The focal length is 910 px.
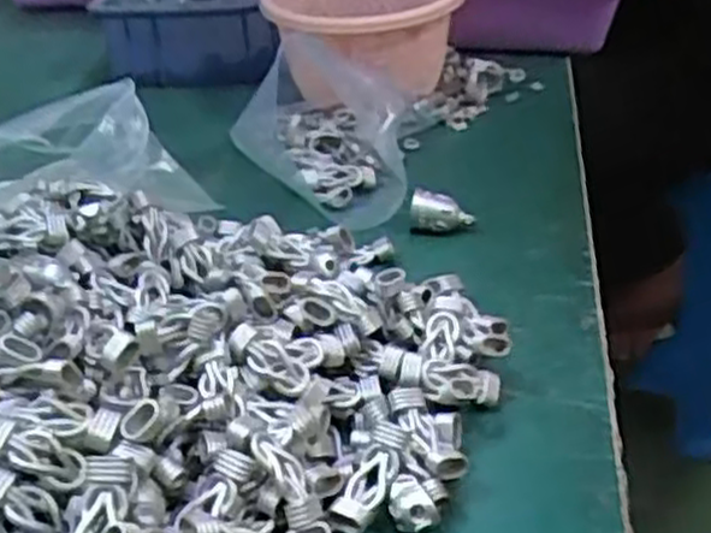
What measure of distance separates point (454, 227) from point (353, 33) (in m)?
0.17

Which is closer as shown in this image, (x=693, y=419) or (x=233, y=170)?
(x=233, y=170)

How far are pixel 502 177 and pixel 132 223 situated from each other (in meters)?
0.24

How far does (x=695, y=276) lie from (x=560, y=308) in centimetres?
84.3

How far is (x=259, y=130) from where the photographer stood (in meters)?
0.63

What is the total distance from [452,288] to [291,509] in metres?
0.17

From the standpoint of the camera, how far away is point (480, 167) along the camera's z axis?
594 mm

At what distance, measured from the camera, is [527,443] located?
15.28 inches

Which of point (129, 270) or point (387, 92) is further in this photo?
point (387, 92)

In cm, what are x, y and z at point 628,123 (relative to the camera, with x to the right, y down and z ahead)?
(28.9, -15.1, 96.3)

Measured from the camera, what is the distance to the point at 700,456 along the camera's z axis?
1.36 metres

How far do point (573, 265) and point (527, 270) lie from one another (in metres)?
0.03

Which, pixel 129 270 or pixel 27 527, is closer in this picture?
pixel 27 527

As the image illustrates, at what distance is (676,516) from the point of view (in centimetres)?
135.5

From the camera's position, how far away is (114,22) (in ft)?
2.45

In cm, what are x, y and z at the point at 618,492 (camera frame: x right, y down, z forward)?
(10.4, 8.9, 36.0)

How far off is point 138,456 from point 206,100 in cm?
50.2

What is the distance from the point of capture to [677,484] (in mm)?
1353

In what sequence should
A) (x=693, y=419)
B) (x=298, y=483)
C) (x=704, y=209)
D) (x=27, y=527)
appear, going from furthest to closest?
1. (x=693, y=419)
2. (x=704, y=209)
3. (x=298, y=483)
4. (x=27, y=527)

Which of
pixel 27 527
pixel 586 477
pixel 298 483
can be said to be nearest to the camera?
pixel 27 527

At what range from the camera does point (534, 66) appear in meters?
0.74

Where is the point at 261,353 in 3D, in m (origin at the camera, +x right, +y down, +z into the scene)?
(-0.039, 0.036, 0.378)

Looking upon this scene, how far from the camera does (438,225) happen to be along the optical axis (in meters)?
0.53
